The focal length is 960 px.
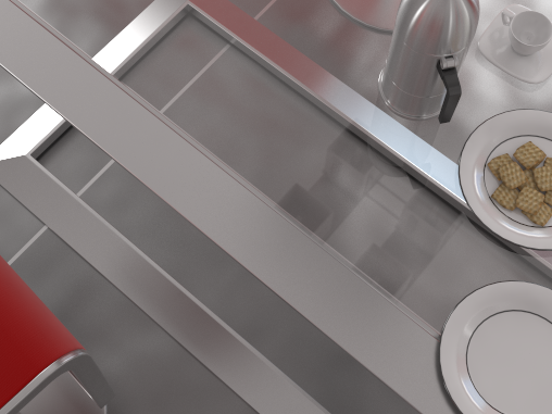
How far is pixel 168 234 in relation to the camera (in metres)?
2.41

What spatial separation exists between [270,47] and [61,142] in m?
1.18

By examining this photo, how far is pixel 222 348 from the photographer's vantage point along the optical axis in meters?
2.27

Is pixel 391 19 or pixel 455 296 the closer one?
pixel 455 296

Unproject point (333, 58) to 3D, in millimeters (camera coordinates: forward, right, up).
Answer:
(1454, 87, 226)

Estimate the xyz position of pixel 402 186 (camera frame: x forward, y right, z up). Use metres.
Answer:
(1.38, 0.18, 0.03)

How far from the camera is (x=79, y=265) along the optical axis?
93.3 inches

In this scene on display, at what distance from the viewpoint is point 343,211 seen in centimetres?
136

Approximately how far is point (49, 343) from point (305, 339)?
2.88ft

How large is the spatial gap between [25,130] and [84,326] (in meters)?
0.55

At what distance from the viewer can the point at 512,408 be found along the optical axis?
1.26 meters

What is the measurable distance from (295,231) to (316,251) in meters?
0.04

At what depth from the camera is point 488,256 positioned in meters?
1.34

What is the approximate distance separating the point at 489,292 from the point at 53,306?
1317 mm

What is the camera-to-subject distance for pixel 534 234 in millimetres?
1344

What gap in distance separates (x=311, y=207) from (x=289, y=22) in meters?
0.31

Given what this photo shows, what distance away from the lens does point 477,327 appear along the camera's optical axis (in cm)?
130

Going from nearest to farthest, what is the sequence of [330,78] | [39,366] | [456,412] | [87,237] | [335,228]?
1. [456,412]
2. [335,228]
3. [330,78]
4. [39,366]
5. [87,237]

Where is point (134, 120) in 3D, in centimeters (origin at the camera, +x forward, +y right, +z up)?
(141, -21, 13)

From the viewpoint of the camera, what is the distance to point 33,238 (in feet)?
7.86

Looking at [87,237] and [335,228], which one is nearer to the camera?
[335,228]

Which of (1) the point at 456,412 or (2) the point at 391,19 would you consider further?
(2) the point at 391,19

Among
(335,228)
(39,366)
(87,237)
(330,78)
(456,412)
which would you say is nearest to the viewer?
(456,412)
